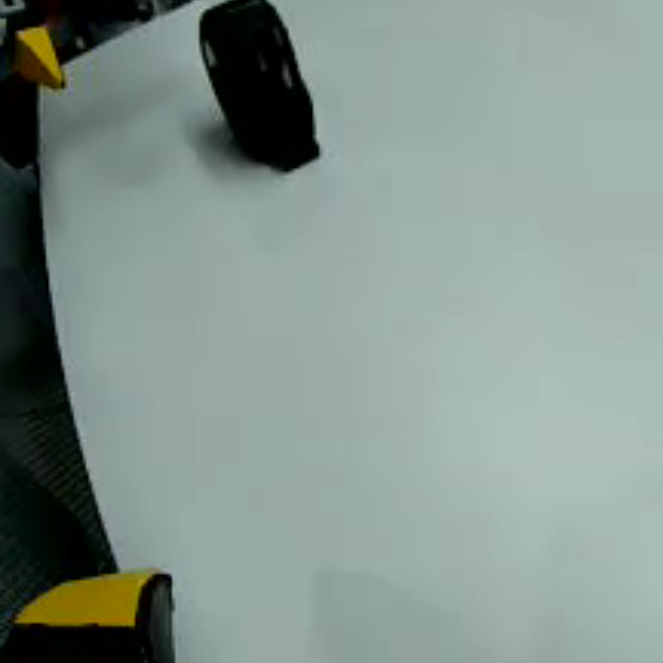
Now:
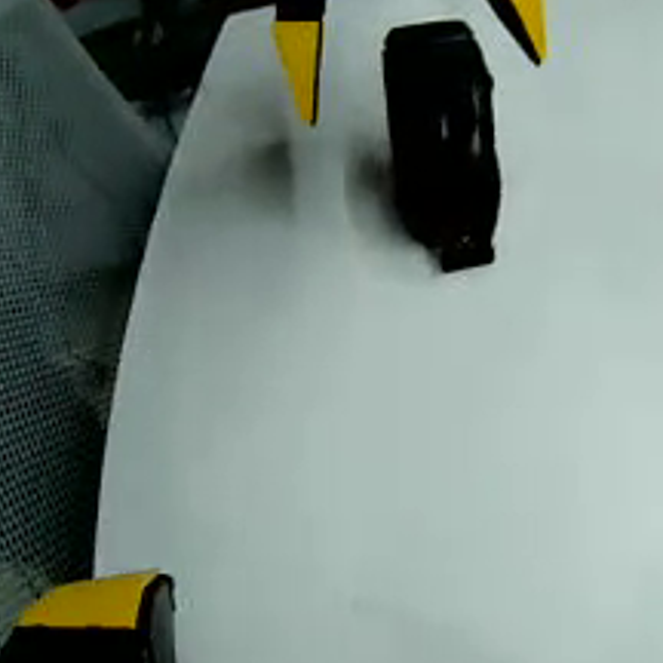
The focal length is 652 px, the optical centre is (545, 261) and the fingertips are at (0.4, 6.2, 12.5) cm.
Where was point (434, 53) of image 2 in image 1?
[237, 16]
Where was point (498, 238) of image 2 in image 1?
[319, 136]
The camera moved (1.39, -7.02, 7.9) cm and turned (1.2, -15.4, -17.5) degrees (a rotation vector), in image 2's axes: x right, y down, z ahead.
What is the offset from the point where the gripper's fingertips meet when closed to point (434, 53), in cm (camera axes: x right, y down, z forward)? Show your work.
In image 1: (237, 16)
Lens distortion: too large to triangulate
Depth ~ 27.3 cm
Right of the camera ~ -4.9 cm
Down from the camera ~ -9.1 cm
Offset = (right, down, depth) - fingertips = (-4.9, -9.1, 27.3) - (0.4, 6.2, 12.5) = (-5.3, -15.3, 14.8) cm
Between the fingers? no
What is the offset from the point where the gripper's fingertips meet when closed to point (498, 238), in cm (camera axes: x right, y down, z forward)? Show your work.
In image 1: (319, 136)
Lens distortion: too large to triangulate
Depth ~ 28.8 cm
Right of the camera = (x - centre x) * depth / focal length = (498 - 545) * 28.8 / 652 = -2.1 cm
Down from the camera = (y - centre y) * depth / focal length = (238 - 261) * 28.8 / 652 = -1.0 cm
Offset = (right, down, depth) - fingertips = (-2.1, -1.0, 28.8) - (0.4, 6.2, 12.5) = (-2.5, -7.2, 16.3) cm
Between the fingers? no
